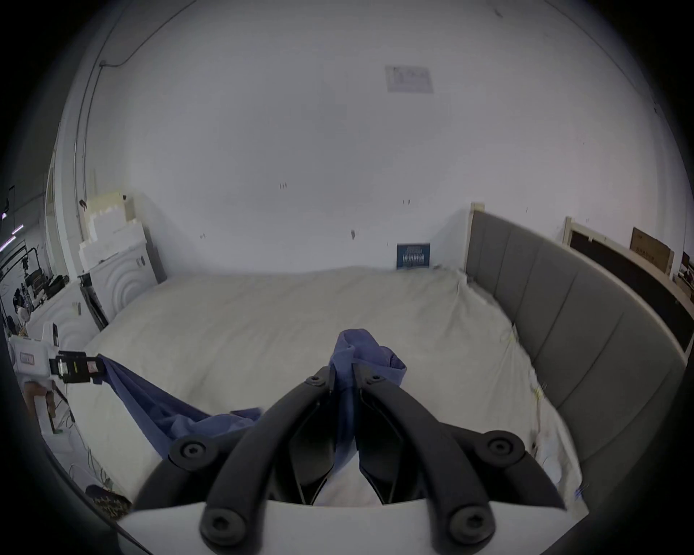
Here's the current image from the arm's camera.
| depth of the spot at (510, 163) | 74.9 cm |
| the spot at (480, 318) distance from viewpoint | 56.7 cm |
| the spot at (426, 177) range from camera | 86.9 cm |
